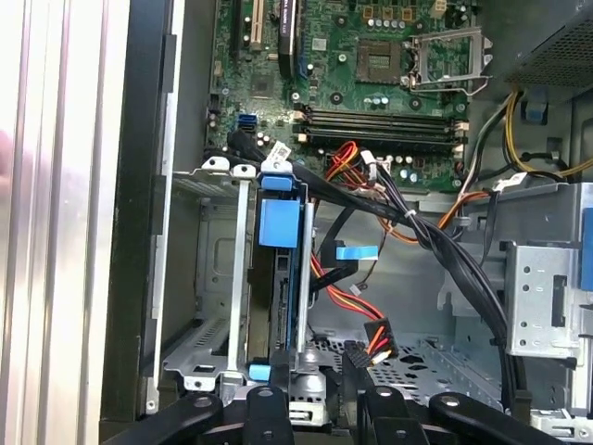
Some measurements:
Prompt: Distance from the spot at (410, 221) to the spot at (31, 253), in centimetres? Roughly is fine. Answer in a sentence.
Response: The vector from the spot at (31, 253) to the spot at (410, 221) has a length of 36 centimeters.

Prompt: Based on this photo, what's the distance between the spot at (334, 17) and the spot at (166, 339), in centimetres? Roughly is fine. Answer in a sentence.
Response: The spot at (334, 17) and the spot at (166, 339) are 32 centimeters apart.

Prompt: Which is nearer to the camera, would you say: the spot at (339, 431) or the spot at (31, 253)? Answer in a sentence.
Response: Out of the spot at (339, 431) and the spot at (31, 253), closest to the camera is the spot at (339, 431).

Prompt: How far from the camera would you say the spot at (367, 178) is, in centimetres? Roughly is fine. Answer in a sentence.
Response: The distance between the camera and the spot at (367, 178) comes out to 29 centimeters.

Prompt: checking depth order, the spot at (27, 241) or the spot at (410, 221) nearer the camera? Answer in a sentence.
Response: Comparing how far the spot at (27, 241) and the spot at (410, 221) are from the camera, the nearer is the spot at (410, 221).

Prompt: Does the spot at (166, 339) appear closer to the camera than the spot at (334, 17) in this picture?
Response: yes

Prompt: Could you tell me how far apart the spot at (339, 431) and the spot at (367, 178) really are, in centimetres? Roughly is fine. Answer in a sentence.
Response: In the real scene, the spot at (339, 431) and the spot at (367, 178) are separated by 18 centimeters, point to point.

